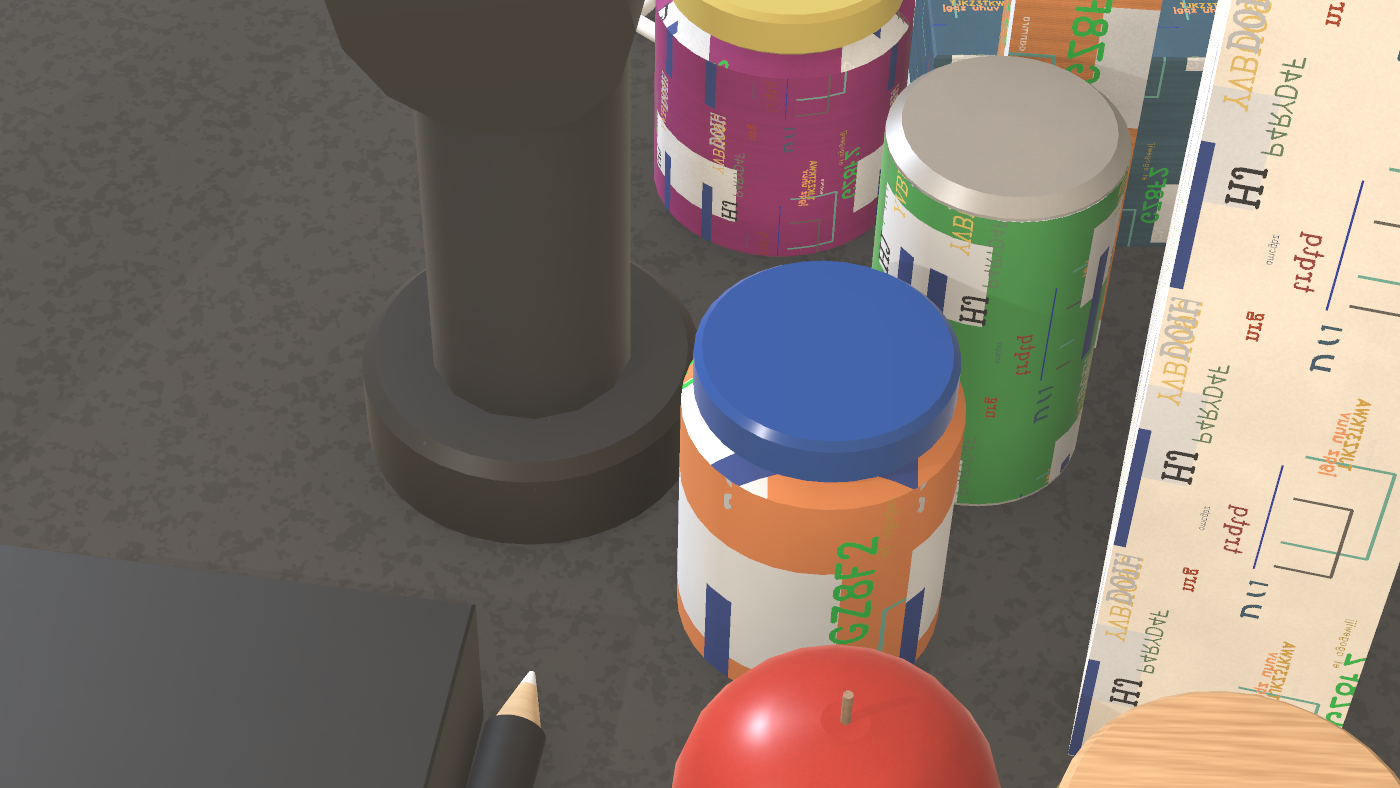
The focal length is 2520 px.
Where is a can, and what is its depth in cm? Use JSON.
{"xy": [1007, 249], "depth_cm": 66.2}
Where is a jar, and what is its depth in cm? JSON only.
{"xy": [817, 466], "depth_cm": 62.0}
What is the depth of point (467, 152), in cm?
64.7
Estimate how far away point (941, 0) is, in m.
0.78
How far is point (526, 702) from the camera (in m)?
0.67
